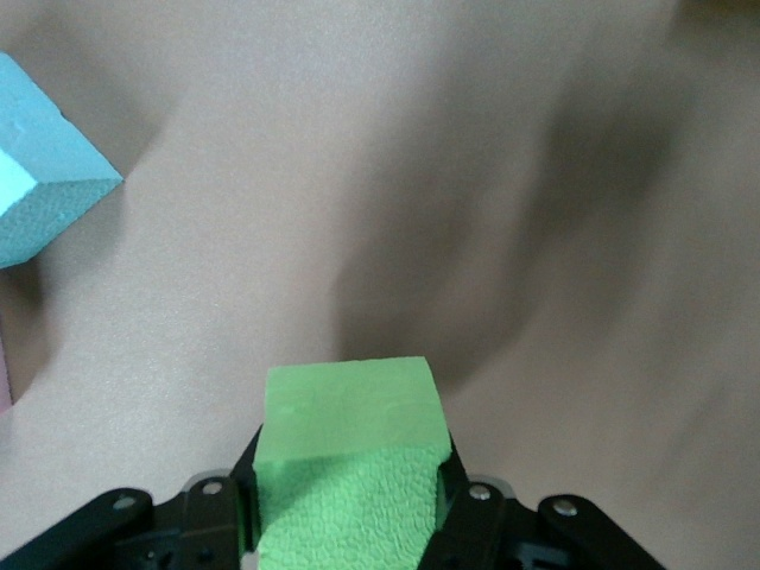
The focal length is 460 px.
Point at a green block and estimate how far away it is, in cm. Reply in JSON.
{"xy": [354, 444], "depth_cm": 13.1}
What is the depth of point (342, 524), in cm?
13.2
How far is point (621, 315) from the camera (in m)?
0.23
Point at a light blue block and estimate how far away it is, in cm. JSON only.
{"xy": [56, 175], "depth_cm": 15.2}
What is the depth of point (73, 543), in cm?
9.4
